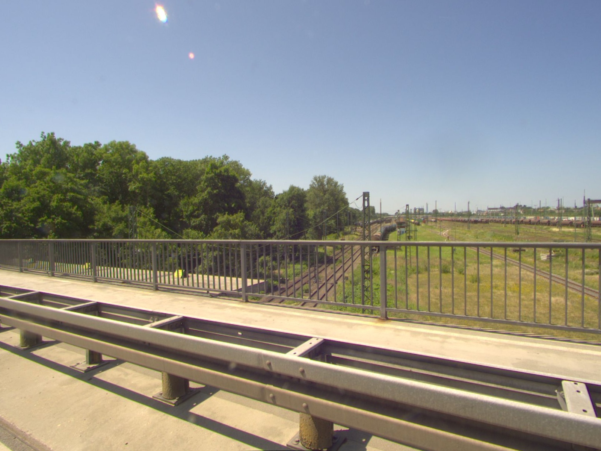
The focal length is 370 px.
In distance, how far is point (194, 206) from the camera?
223 feet

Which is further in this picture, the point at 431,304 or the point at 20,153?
the point at 20,153

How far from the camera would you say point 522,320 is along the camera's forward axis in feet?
111

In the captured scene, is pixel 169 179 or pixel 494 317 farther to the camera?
pixel 169 179

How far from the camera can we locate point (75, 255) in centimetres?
911

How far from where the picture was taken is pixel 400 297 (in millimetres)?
38747

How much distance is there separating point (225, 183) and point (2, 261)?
57813 millimetres

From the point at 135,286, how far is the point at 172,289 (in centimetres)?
97

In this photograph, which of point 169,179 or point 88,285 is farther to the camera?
point 169,179

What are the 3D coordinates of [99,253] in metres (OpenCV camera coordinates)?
(-4.63, 0.63, 8.33)

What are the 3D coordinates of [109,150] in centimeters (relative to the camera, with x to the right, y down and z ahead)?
(-3315, -1246, 6313)

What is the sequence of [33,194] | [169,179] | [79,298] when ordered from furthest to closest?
[169,179] > [33,194] > [79,298]

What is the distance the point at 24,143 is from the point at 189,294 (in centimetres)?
6958

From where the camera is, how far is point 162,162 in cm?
7215

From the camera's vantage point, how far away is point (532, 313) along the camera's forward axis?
1421 inches

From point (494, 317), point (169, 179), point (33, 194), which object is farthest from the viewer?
point (169, 179)

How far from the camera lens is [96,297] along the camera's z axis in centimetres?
693

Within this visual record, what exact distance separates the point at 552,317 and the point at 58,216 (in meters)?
51.3

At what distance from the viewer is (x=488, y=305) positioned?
131ft

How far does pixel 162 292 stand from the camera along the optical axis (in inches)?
280

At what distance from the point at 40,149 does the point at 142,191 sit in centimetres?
1641

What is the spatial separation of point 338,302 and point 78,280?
3392 cm

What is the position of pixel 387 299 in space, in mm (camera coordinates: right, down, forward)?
(9196, 7518, 39156)
